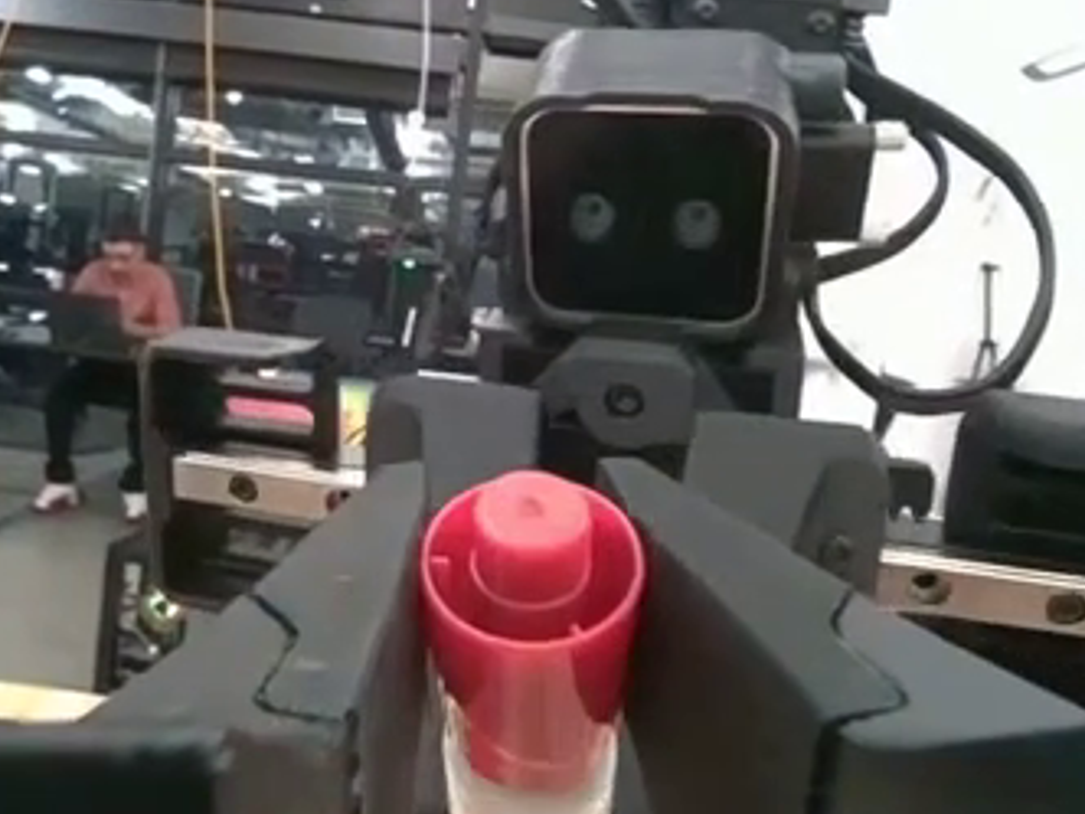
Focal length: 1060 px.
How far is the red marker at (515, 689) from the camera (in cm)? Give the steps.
Physical size ≈ 1.5 cm
Opposite edges: (446, 689), (622, 689)
Apparent size = 622 - 446 = 176 px
Distance = focal length * physical size / apparent size = 1060 * 1.5 / 176 = 9.0 cm
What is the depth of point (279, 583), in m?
0.077
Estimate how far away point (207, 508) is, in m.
0.215
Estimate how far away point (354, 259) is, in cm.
463.3
